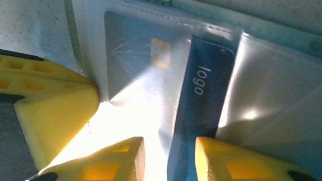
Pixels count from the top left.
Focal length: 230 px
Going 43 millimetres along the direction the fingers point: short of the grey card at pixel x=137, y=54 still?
no
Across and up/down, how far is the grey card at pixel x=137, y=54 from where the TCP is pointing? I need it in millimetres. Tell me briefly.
Just 14 millimetres left and 33 millimetres up.
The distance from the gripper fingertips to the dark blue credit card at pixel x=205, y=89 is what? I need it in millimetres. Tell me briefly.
My estimate: 30 millimetres.
